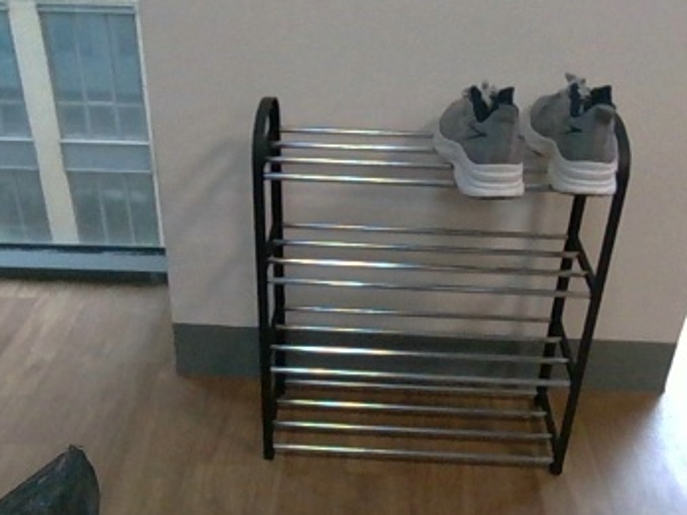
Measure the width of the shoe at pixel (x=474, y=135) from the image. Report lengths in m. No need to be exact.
Around 0.12 metres
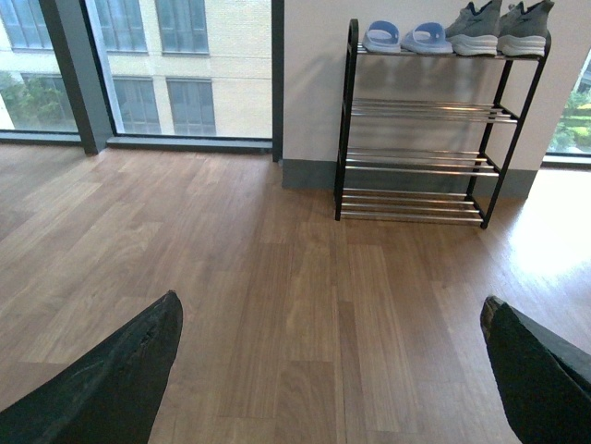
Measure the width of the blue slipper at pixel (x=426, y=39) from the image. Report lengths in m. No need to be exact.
Around 0.11 metres
